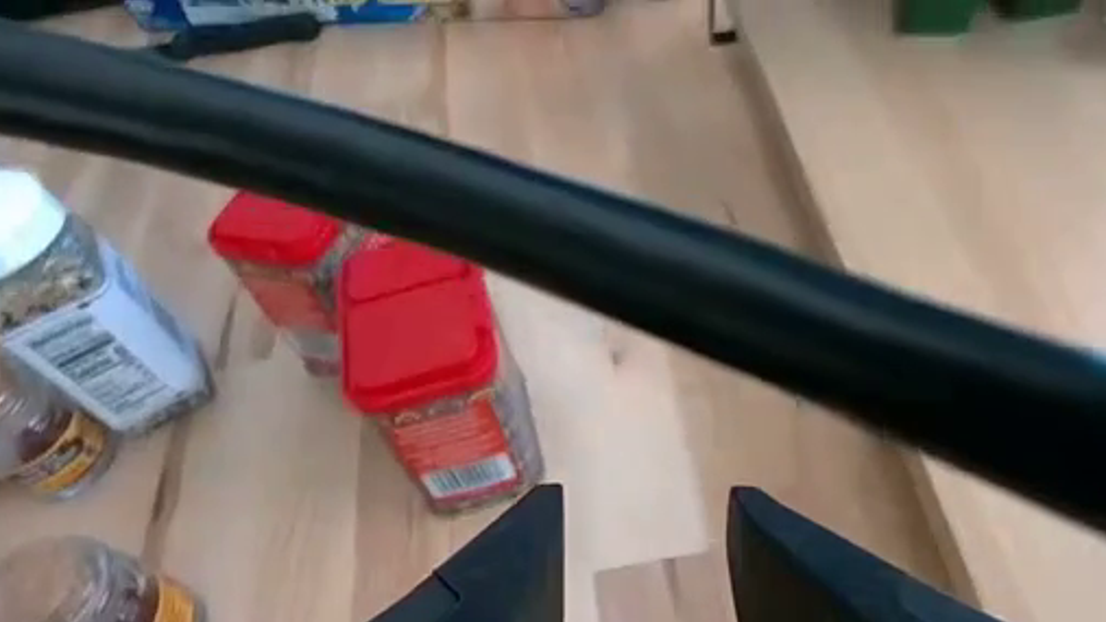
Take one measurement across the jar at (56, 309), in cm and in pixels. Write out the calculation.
Actual size ≈ 5.0 cm
Edges: (13, 354), (113, 251)
Size in pixels = √((113 - 13)² + (354 - 251)²) = 144 px
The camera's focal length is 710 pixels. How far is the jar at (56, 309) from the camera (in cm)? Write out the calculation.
Distance from the camera = focal length · actual size / size in pixels = 710 · 5.0 / 144 = 24.7 cm
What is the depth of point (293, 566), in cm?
26.3
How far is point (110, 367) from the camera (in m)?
0.272
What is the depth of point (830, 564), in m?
0.077
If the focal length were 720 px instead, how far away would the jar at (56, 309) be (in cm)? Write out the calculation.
Distance from the camera = focal length · actual size / size in pixels = 720 · 5.0 / 144 = 25.0 cm
